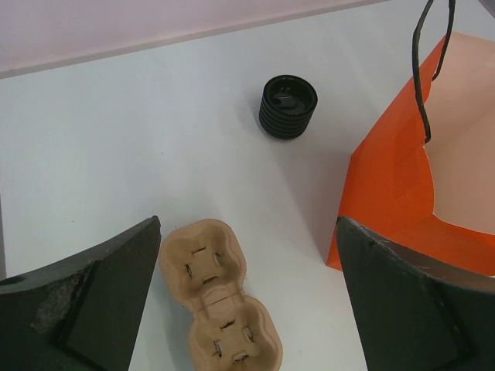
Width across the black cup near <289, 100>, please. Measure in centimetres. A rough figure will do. 8
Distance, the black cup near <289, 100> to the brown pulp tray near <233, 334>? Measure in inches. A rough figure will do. 15
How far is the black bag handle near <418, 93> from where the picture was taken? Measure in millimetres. 248
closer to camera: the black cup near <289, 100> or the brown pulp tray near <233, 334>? brown pulp tray
